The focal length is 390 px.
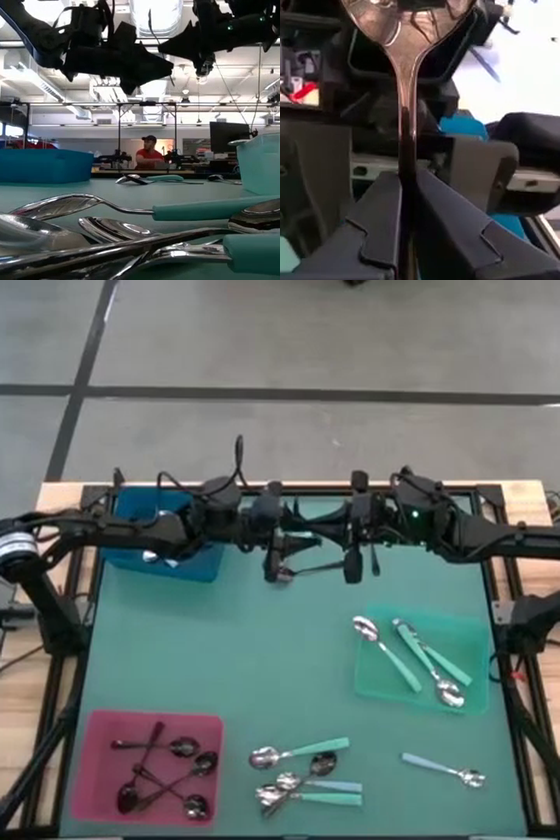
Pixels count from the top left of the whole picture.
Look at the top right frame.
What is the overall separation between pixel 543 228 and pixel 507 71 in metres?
2.887

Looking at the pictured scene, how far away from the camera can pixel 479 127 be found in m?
0.597

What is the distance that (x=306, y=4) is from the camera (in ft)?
0.749

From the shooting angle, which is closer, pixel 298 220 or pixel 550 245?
pixel 298 220

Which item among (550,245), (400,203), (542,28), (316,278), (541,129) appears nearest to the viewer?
(316,278)

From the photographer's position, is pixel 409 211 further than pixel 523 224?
No

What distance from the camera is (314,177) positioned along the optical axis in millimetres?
135

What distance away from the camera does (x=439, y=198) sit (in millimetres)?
88

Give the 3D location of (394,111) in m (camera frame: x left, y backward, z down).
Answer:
(0.012, -0.168, -0.012)

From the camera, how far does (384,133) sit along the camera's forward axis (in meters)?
0.169

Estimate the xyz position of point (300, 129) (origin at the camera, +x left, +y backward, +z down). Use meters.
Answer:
(0.043, -0.137, -0.004)

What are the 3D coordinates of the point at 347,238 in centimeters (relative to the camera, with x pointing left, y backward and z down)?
(1.3, -6.8, 1.7)

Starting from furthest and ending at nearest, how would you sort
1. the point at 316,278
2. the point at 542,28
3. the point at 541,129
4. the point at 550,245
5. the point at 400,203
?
the point at 542,28 → the point at 550,245 → the point at 541,129 → the point at 400,203 → the point at 316,278

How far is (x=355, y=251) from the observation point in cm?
6.4

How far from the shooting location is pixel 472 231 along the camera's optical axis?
74 mm

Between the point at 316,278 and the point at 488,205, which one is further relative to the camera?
the point at 488,205

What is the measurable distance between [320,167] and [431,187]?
56 millimetres

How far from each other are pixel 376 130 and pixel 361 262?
111mm

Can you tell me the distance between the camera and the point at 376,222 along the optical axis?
0.245ft

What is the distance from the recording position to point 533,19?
4385 mm

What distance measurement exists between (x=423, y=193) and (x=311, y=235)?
6.9 centimetres

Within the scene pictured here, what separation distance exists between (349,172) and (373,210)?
0.064 metres
